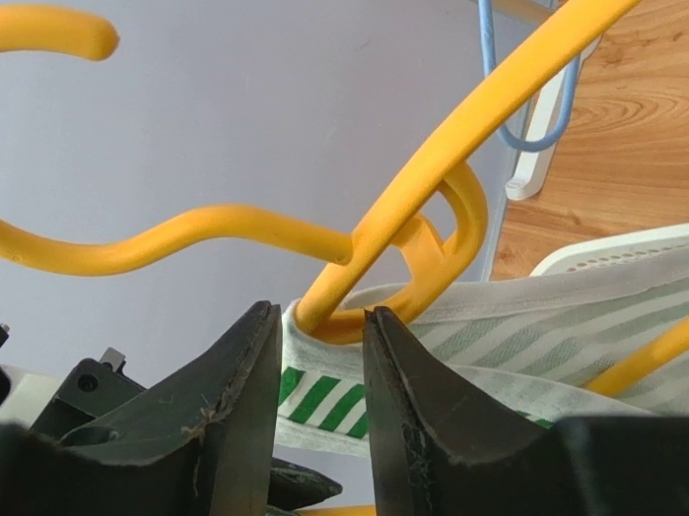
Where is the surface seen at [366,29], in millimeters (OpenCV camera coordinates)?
(25, -266, 734)

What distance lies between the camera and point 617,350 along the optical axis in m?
0.18

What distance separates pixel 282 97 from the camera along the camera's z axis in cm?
70.5

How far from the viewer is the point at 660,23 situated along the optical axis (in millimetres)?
603

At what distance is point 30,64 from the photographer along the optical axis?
598 mm

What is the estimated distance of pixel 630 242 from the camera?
0.49 metres

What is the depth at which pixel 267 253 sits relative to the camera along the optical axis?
725mm

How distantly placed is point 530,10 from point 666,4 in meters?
0.12

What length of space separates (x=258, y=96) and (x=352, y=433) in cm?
56.8

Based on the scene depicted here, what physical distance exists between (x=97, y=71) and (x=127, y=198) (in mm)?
130

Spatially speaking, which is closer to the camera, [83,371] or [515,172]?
[83,371]

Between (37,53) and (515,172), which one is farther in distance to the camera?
(515,172)

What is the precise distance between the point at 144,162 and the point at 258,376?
23.13 inches

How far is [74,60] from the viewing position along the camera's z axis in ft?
2.01

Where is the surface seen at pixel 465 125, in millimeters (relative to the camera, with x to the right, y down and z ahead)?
(22, -24, 118)

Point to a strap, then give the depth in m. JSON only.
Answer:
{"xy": [320, 398], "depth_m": 0.171}

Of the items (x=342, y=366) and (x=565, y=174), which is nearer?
(x=342, y=366)

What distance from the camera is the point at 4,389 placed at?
265mm
